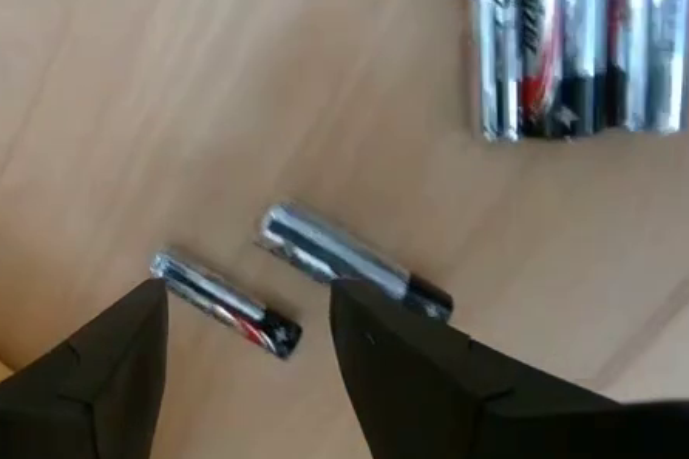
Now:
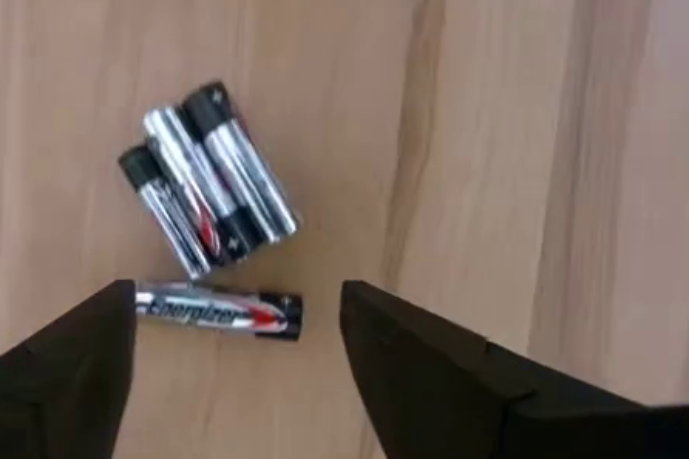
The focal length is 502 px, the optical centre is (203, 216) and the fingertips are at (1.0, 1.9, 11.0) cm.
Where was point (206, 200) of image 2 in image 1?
[562, 41]
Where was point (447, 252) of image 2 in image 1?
out of view
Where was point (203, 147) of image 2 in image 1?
out of view
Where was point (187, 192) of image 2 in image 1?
[545, 22]
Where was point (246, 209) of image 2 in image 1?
[619, 75]
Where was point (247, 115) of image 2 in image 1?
out of view
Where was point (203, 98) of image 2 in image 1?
out of view
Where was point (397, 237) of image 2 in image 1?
out of view
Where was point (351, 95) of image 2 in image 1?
out of view
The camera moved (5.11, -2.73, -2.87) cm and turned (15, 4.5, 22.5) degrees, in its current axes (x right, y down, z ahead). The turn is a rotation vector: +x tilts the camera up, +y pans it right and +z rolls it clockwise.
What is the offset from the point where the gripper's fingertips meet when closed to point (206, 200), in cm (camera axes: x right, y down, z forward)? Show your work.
In image 1: (562, 41)
Lens distortion: small
Without the rotation = (562, 41) rotated by (-15, -4.5, -22.5) degrees = (423, 81)
Parallax in x = 423 - 206 = 217 px
Pixels from centre = 423 - 203 = 220 px
Depth = (focal length * move right - pixels from centre * move ahead) / parallax = (502 * 5.11 - 220 * (-2.87)) / 217 = (2565.22 - (-631.4)) / 217 = 3196.62 / 217 = 14.7 cm
Right of the camera = (x - centre x) * depth / focal length = (206 - 203) * 14.7 / 502 = 0.1 cm
Down from the camera = (y - centre y) * depth / focal length = (200 - 216) * 14.7 / 502 = -0.5 cm
Offset = (right, down, depth) - fingertips = (0.1, -0.5, 14.7) - (1.0, 1.9, 11.0) = (-0.9, -2.4, 3.7) cm
Between the fingers? no
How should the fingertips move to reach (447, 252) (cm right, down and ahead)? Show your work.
In image 1: out of view, so can't triangulate
Depth ~ 15.3 cm
Right of the camera = (x - centre x) * depth / focal length = (447 - 203) * 15.3 / 502 = 7.4 cm
Down from the camera = (y - centre y) * depth / focal length = (252 - 216) * 15.3 / 502 = 1.1 cm
Offset = (right, down, depth) - fingertips = (7.4, 1.1, 15.3) - (1.0, 1.9, 11.0) = (6.4, -0.8, 4.3) cm
Between the fingers? no
